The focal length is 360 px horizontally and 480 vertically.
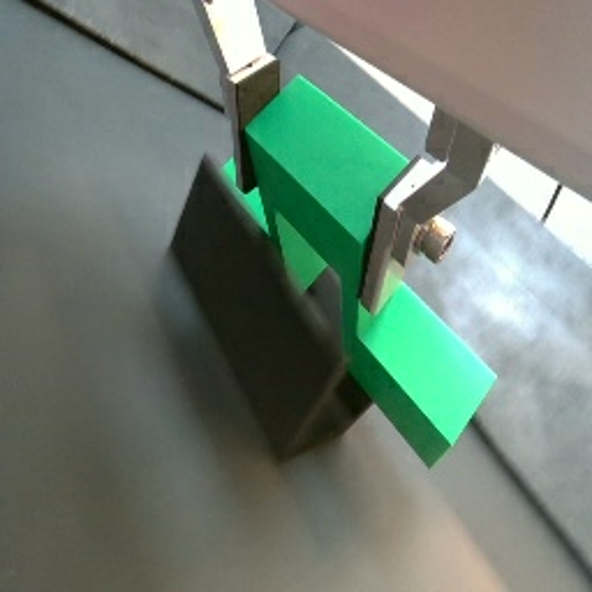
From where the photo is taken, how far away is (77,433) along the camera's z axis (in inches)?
4.57

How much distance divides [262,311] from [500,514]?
8.17 inches

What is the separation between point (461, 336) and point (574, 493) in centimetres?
12.6

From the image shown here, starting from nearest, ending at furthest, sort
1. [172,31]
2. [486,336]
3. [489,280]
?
[486,336] < [489,280] < [172,31]

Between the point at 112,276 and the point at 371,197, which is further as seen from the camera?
the point at 112,276

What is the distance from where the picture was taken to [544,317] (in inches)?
13.85

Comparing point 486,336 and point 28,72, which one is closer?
point 28,72

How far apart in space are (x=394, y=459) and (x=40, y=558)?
17.7 cm

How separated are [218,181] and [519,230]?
1.178 ft

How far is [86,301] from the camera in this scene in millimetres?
153

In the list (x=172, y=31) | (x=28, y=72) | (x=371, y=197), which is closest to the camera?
(x=371, y=197)

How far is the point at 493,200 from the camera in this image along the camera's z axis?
41.9 cm

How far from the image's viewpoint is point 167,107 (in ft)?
1.257

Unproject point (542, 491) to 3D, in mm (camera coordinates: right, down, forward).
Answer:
(205, 117, 291)

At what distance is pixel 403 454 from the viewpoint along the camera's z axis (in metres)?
0.223

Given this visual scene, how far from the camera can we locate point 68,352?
133 mm

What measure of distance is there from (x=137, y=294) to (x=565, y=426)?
349mm

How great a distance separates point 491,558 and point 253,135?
0.217 m

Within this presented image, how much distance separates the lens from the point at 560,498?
0.943 feet

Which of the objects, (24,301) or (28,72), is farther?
(28,72)

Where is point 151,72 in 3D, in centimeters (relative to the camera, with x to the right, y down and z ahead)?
(-16.4, -20.2, 42.9)

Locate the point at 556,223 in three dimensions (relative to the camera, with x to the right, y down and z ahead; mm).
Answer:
(429, -91, 576)

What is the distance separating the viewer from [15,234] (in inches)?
6.01
